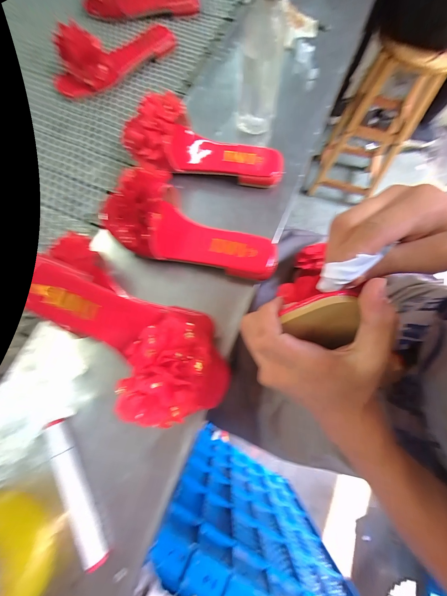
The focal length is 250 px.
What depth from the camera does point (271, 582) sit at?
37.0 centimetres

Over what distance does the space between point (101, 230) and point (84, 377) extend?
196 millimetres

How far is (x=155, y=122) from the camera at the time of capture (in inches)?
13.19

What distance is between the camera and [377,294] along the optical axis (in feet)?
0.519

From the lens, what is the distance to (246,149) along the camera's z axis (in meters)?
0.385

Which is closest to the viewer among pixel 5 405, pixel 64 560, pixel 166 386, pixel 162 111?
pixel 166 386

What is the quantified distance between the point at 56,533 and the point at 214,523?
257 mm

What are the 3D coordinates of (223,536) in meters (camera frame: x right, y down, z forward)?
(0.000, 0.383, 0.395)

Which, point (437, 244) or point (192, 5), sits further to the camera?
point (192, 5)

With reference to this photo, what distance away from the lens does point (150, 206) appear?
302mm

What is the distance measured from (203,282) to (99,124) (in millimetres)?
375

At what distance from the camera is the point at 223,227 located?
38.3 cm

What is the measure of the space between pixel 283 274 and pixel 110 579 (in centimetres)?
46.1

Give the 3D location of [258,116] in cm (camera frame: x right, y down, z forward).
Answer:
(6.0, -30.5, 41.5)

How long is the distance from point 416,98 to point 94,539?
1398mm

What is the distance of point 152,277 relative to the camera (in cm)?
35.8

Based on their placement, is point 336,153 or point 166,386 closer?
point 166,386

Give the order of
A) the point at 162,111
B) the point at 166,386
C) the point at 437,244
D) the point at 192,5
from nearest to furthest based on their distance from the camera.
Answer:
the point at 437,244, the point at 166,386, the point at 162,111, the point at 192,5

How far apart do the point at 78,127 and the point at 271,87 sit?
0.354 m

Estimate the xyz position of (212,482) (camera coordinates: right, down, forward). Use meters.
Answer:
(-0.025, 0.425, 0.566)

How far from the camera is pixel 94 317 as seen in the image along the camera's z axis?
26.4 cm

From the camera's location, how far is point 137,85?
0.493 meters

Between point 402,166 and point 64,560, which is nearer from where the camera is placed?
point 64,560
